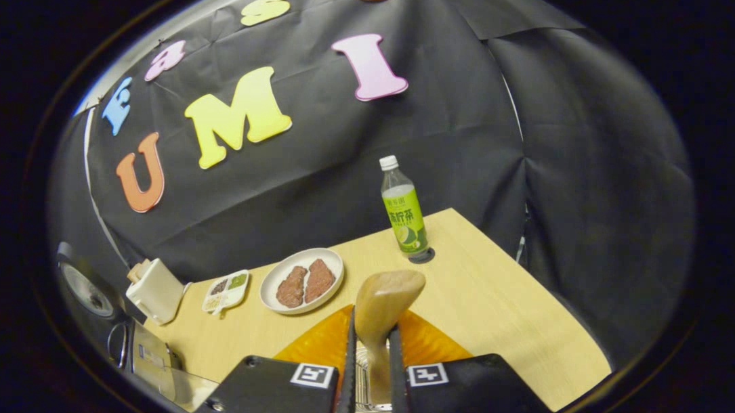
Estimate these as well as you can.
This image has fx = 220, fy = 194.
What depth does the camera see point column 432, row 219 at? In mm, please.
505 millimeters
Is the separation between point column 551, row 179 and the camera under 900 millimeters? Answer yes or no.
yes
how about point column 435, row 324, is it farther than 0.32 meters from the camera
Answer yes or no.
no
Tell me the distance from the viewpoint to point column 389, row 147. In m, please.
0.611 meters
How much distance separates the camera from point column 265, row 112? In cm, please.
54.5 centimeters
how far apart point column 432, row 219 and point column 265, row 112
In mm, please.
586 millimeters
